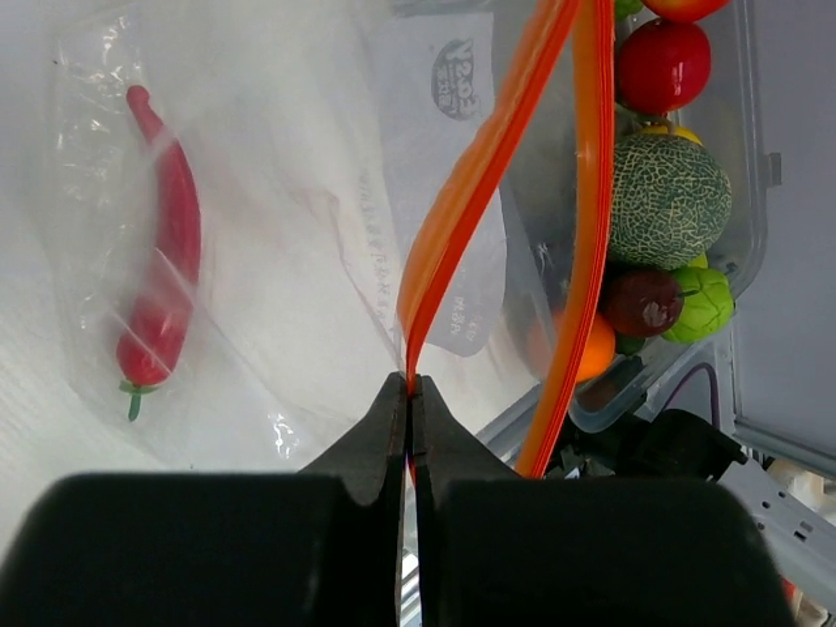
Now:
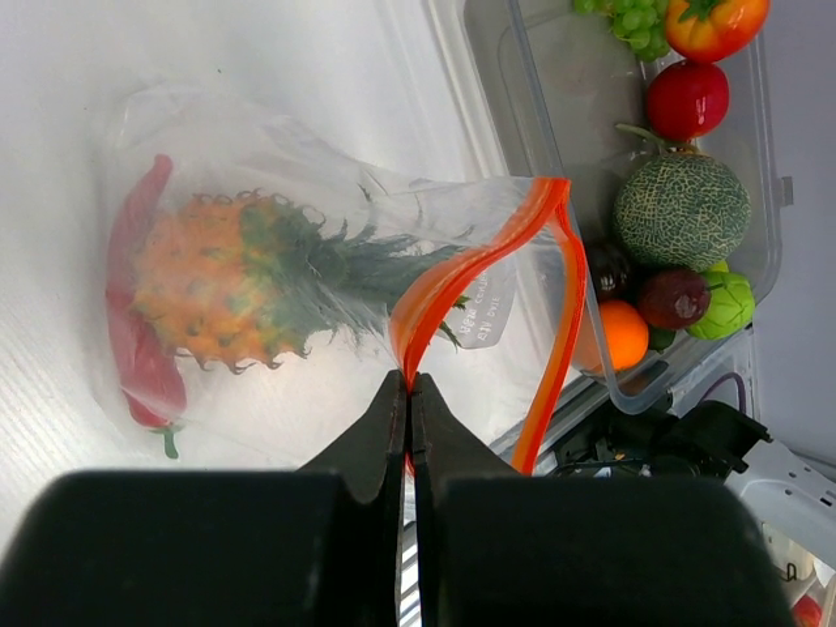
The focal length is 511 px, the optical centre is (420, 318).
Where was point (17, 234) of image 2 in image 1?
out of view
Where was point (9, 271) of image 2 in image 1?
out of view
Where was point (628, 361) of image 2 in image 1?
[592, 371]
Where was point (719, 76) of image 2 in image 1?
[699, 37]
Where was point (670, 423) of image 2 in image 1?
[640, 431]
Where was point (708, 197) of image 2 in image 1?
[682, 189]
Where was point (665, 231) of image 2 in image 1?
[632, 229]
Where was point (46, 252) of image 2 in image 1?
out of view
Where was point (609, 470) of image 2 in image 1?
[576, 476]
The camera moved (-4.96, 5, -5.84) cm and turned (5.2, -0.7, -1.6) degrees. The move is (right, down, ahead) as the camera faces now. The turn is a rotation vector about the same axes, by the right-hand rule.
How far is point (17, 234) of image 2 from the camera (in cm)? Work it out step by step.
Same point in image 1: out of view, so can't triangulate
Estimated depth ≈ 28.9 cm
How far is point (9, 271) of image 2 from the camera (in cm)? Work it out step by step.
Same point in image 1: out of view, so can't triangulate
Estimated depth ≈ 29.0 cm
